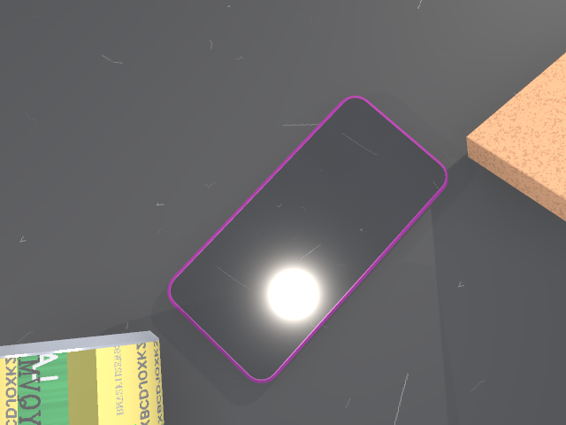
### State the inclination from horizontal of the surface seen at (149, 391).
73°

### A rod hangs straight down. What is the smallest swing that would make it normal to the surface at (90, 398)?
26°

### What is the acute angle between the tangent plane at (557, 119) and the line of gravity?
61°

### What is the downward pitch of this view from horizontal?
79°

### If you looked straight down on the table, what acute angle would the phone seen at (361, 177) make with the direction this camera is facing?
46°

